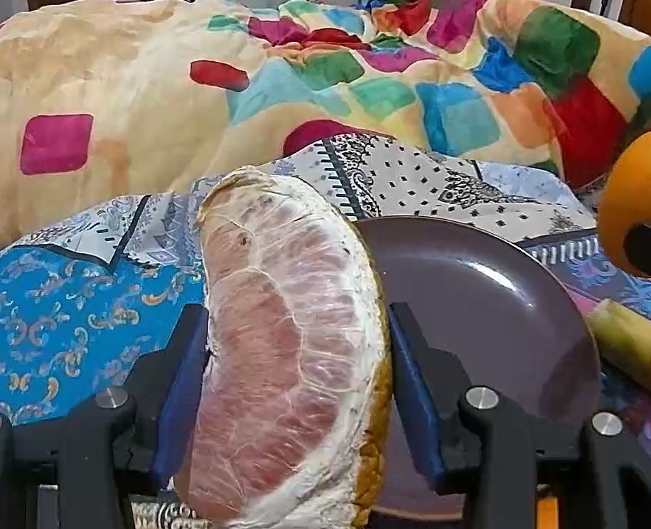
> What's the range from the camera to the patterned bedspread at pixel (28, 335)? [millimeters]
216
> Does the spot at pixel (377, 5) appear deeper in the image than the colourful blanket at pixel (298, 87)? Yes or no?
Yes
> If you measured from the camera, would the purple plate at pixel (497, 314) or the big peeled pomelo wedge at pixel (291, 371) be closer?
big peeled pomelo wedge
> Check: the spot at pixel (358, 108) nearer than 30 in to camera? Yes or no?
Yes
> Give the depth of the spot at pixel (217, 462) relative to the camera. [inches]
3.9
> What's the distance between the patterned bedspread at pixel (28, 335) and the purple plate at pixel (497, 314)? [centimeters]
28.2
